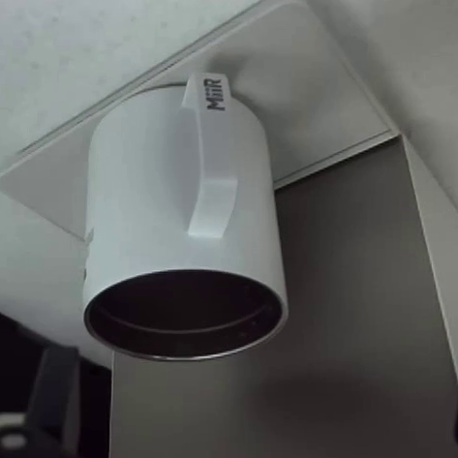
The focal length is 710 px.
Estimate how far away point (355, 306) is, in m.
0.316
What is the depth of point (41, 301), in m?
0.518
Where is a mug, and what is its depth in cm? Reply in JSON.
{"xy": [145, 189], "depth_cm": 27.8}
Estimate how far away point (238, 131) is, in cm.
29.6
